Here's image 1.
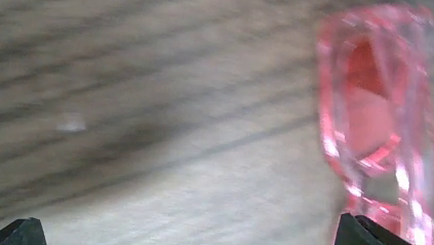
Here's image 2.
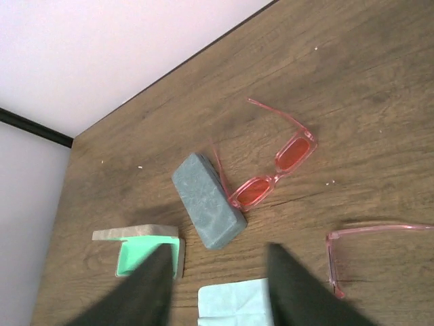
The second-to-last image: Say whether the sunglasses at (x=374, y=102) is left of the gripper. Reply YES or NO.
NO.
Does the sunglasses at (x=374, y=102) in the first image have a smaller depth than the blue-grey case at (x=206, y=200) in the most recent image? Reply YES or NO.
YES.
